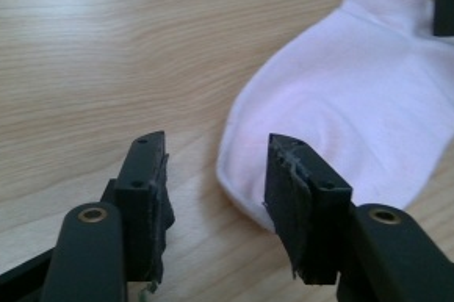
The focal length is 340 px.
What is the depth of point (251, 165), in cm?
10.8
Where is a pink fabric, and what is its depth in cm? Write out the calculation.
Position in the image: (370, 89)
Edges: (283, 48), (426, 177)
Span in pixels = sqrt((426 - 283)**2 + (177 - 48)**2) = 193 px
Physical span ~ 7.8 cm
Distance from the camera = focal length * physical span / span in pixels = 340 * 7.8 / 193 = 13.7 cm
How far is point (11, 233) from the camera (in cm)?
9.5
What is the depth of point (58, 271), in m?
0.06
